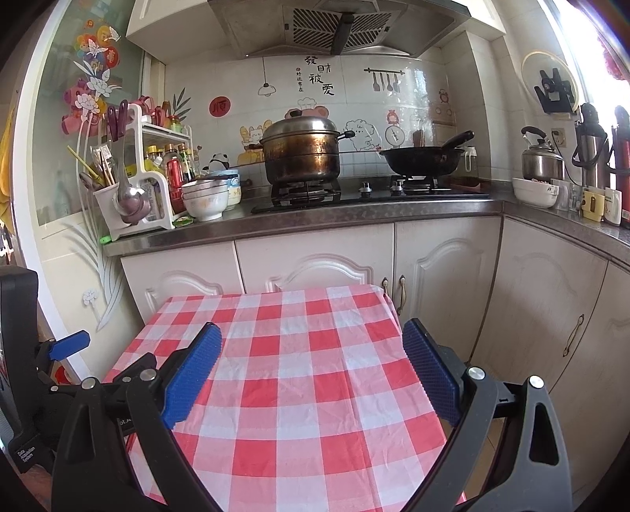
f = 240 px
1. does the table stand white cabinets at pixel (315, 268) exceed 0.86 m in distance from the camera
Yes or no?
No.
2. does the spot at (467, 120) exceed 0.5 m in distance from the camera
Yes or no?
Yes.
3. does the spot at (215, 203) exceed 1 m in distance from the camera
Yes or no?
No.
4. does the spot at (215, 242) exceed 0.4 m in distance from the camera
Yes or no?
Yes.
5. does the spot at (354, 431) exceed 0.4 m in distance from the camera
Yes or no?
No.
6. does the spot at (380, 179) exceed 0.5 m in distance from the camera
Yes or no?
Yes.
